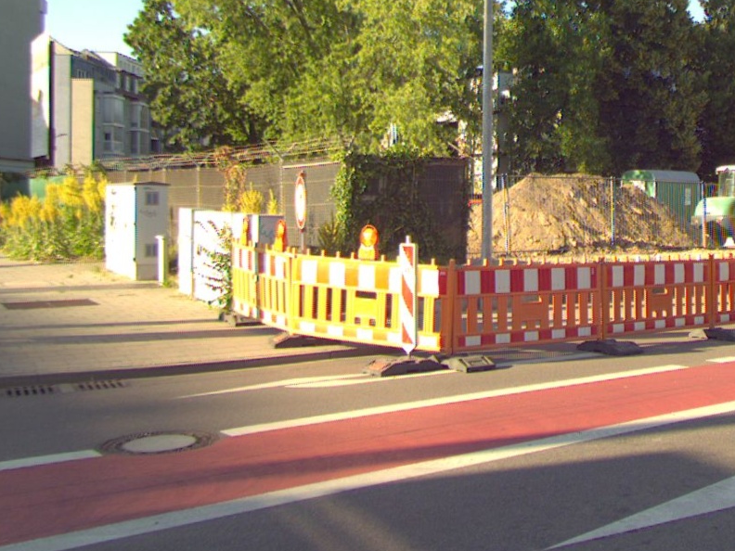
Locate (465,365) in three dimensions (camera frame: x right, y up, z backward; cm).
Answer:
(104, -91, -963)

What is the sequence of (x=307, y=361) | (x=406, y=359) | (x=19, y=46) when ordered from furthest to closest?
(x=19, y=46) > (x=307, y=361) > (x=406, y=359)

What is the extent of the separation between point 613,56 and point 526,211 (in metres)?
27.6

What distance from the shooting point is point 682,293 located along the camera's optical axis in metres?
16.2

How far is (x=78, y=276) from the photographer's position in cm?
1892

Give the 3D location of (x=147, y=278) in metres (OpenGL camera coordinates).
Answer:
(-4.11, -0.03, -18.62)

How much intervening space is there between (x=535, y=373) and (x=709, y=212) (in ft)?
60.0

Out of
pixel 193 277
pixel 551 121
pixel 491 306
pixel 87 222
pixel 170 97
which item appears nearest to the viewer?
pixel 491 306

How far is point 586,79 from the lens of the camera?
4567cm

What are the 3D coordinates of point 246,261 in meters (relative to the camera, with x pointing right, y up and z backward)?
(-1.52, 0.20, -12.45)

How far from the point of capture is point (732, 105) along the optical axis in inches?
2028

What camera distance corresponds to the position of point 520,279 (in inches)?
411

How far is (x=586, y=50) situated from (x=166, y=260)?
31593 mm

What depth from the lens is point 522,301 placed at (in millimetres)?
14816

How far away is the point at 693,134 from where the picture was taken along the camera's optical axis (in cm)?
4705

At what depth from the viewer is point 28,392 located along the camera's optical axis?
8888mm

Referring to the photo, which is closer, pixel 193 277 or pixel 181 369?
pixel 181 369

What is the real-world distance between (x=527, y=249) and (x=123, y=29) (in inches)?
1510

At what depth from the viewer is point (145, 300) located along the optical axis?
15135 millimetres

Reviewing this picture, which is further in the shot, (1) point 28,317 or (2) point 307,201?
(2) point 307,201

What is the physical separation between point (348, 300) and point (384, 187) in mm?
3221

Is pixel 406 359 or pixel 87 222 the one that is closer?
pixel 406 359

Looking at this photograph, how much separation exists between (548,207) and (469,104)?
132ft
